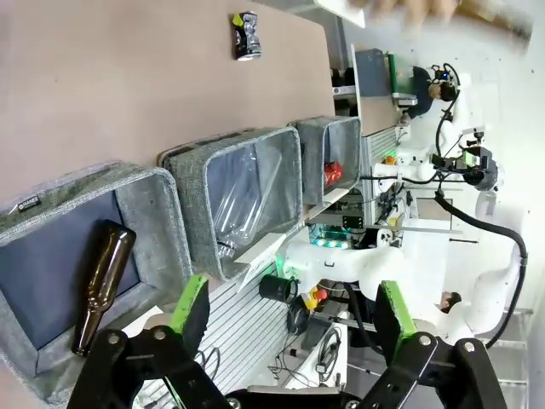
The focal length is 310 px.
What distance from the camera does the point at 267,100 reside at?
708 millimetres

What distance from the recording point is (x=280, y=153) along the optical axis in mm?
664

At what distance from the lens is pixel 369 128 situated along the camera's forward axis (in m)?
1.89

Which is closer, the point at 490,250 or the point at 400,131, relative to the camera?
the point at 400,131

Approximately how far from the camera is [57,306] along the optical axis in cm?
33.7

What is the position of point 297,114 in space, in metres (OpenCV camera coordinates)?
(0.069, -0.260, 0.822)

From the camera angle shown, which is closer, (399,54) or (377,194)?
(377,194)

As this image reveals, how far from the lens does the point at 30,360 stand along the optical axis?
28.3 cm

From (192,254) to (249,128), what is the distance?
0.31 metres

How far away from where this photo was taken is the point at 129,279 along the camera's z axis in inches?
17.15

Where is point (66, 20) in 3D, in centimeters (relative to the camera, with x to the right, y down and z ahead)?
(-28.7, -26.3, 30.2)

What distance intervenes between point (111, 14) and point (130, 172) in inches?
10.50

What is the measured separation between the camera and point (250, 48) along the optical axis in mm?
577

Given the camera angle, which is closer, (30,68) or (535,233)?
(30,68)

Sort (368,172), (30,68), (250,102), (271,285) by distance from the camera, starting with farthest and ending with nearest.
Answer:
(368,172) → (271,285) → (250,102) → (30,68)

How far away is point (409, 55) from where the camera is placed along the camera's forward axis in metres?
2.95

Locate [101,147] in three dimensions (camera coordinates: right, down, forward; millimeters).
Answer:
(-244, -87, 390)

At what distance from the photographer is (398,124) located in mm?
2572

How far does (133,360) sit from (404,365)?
0.10 m

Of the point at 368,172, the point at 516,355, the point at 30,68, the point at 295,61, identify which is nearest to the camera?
the point at 30,68

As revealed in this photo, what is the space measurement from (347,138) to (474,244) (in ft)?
9.93

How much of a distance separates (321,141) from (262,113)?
0.16 meters

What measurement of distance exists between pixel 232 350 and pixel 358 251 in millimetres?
521
